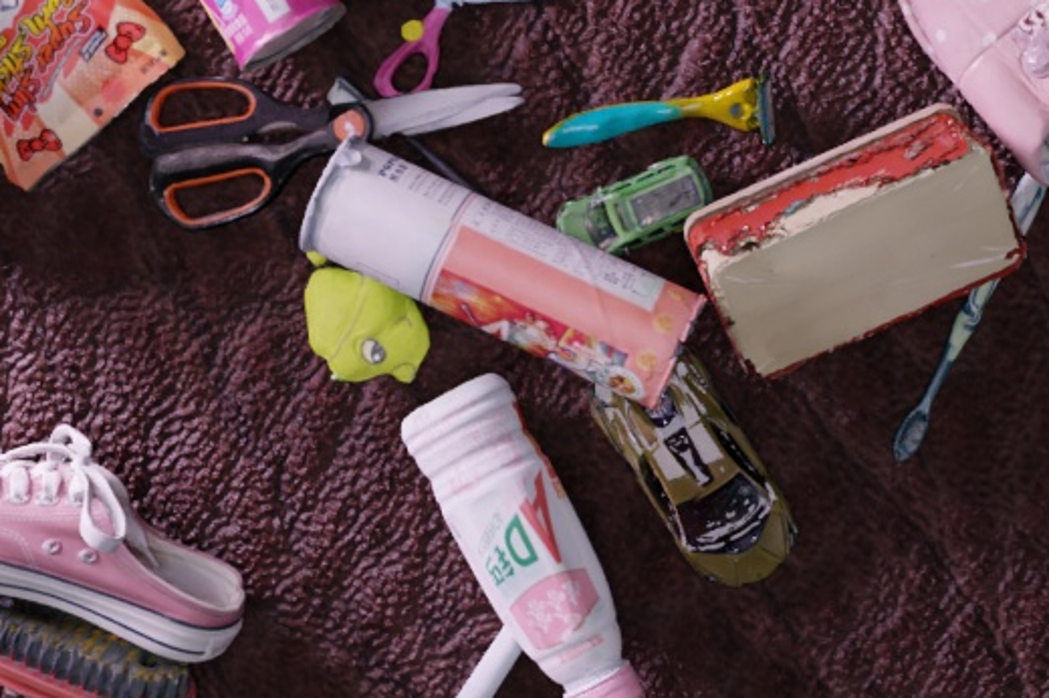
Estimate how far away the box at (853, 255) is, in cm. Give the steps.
Edges: (711, 301), (1000, 173)
Actual span parallel to the image plane ≈ 17.2 cm
Apparent span = √((1000 - 711)² + (301 - 173)²) = 316 px
Focal length ≈ 1850 px
Depth = focal length · actual span / apparent span = 1850 · 17.2 / 316 = 100.7 cm
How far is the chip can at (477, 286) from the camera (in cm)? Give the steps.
Edges: (315, 186), (680, 353)
Actual span parallel to the image plane ≈ 21.8 cm
Apparent span = √((680 - 315)² + (353 - 186)²) = 401 px
Depth = focal length · actual span / apparent span = 1850 · 21.8 / 401 = 100.6 cm
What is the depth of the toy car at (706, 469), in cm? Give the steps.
Edges: (617, 397), (735, 586)
Actual span parallel to the image plane ≈ 12.7 cm
Apparent span = √((735 - 617)² + (586 - 397)²) = 223 px
Depth = focal length · actual span / apparent span = 1850 · 12.7 / 223 = 105.4 cm
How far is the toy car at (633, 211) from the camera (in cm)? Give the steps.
Edges: (563, 232), (705, 171)
Actual span parallel to the image plane ≈ 8.8 cm
Apparent span = √((705 - 563)² + (232 - 171)²) = 155 px
Depth = focal length · actual span / apparent span = 1850 · 8.8 / 155 = 105.0 cm
